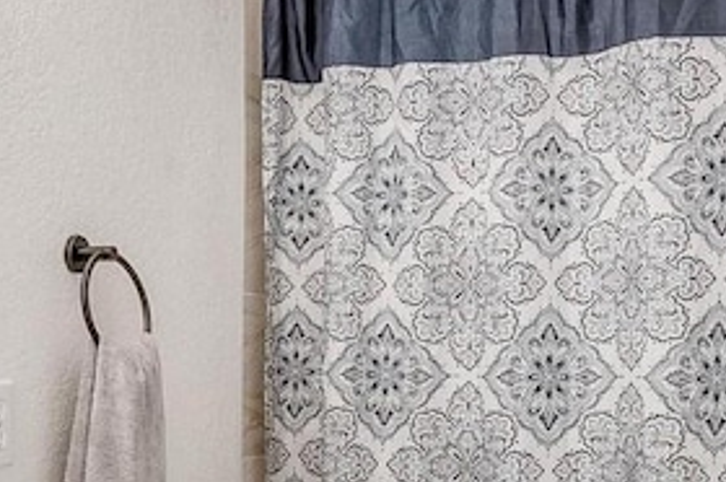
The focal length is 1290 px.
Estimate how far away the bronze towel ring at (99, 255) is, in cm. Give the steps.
Edges: (66, 240), (99, 344)
Physical span ≈ 15.3 cm
Apparent span = sqrt((99 - 66)^2 + (344 - 240)^2) = 109 px
Depth = focal length * physical span / apparent span = 1290 * 15.3 / 109 = 181.1 cm
